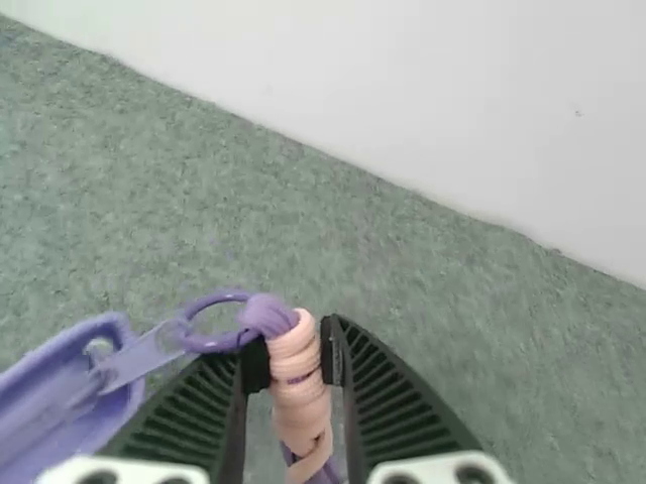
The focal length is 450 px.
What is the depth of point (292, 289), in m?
0.344
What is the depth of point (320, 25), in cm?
34.3
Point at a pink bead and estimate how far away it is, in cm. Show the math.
Pixel: (295, 368)
Endpoints: (272, 398), (329, 392)
Span in the image = sqrt((329 - 272)**2 + (398 - 392)**2) = 57 px
Actual span ~ 1.6 cm
Depth = focal length * actual span / span in the image = 450 * 1.6 / 57 = 12.6 cm
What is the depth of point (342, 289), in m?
0.354
